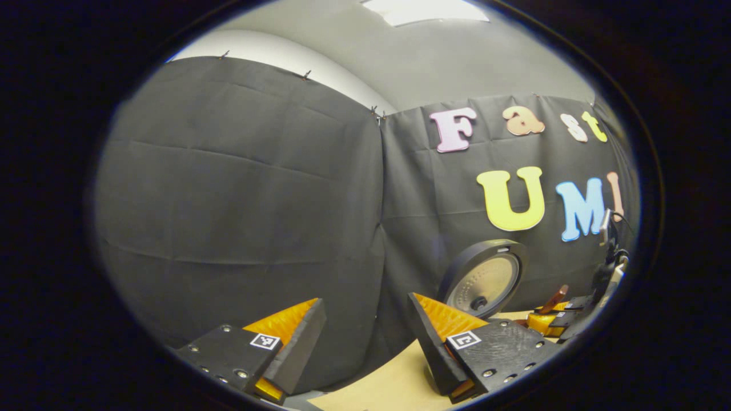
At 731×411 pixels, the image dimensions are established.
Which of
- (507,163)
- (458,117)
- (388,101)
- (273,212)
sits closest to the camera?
(273,212)

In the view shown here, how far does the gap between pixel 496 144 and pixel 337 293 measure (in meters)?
1.203

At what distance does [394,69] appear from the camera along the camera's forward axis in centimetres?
211.5

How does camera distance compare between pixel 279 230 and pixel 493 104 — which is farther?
pixel 493 104

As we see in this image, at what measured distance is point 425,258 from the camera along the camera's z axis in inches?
35.50

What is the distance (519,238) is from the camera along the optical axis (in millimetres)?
602

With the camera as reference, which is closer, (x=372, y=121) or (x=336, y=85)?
(x=372, y=121)

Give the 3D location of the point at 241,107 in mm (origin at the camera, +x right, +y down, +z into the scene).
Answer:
(-511, -462, 510)

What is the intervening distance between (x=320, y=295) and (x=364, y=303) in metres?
0.287

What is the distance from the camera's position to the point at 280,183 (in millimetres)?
638

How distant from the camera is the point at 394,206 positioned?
107.7 centimetres

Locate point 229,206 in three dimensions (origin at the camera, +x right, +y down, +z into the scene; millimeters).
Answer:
(-440, 0, 470)

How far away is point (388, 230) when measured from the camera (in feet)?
3.525

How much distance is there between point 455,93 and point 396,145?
96.57 inches

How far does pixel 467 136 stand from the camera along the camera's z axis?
2.922ft

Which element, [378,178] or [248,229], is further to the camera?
[378,178]

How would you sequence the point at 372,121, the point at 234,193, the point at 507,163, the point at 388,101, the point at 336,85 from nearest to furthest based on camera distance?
the point at 234,193
the point at 507,163
the point at 372,121
the point at 336,85
the point at 388,101

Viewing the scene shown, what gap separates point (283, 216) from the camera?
63.0 cm

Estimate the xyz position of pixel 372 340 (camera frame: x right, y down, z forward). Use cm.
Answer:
(4.6, 97.6, 86.6)

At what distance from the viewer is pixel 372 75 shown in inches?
92.32

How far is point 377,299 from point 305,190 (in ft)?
2.502

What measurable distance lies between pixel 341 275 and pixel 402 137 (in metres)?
1.056

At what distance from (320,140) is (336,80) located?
2.012 meters
